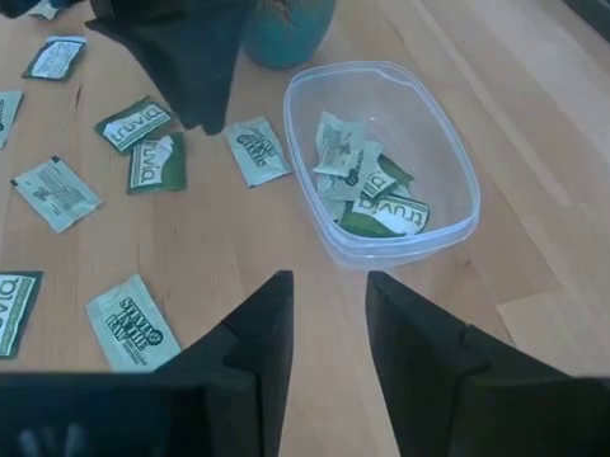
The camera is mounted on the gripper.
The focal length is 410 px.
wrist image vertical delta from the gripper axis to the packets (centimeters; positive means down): 7.4
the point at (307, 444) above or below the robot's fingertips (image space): below
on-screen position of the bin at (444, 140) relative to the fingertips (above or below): above
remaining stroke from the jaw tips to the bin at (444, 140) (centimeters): 17.2
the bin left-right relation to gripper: right
